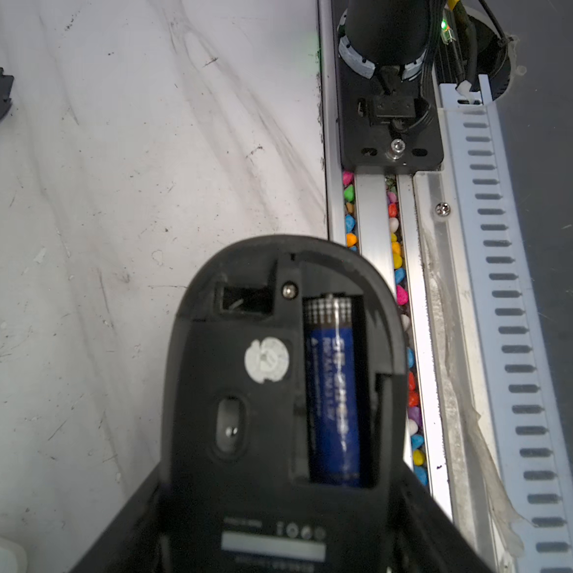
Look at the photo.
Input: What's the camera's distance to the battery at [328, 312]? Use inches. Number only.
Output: 3.2
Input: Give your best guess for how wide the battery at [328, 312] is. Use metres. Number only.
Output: 0.012
